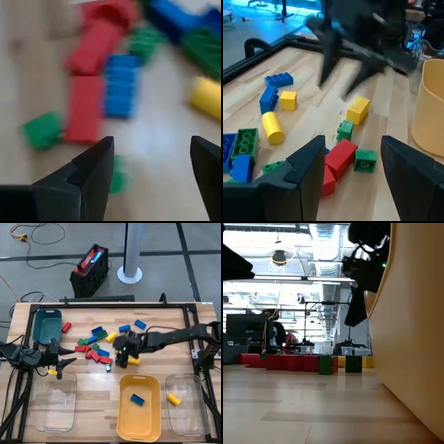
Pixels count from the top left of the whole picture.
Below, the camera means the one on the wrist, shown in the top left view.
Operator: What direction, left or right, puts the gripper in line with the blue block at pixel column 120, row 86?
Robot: Left.
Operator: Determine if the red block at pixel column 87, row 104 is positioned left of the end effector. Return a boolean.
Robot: True
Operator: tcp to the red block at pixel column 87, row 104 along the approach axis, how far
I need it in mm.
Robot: Approx. 74 millimeters.
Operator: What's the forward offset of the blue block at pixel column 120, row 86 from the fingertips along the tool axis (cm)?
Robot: Approx. 9.6 centimeters.
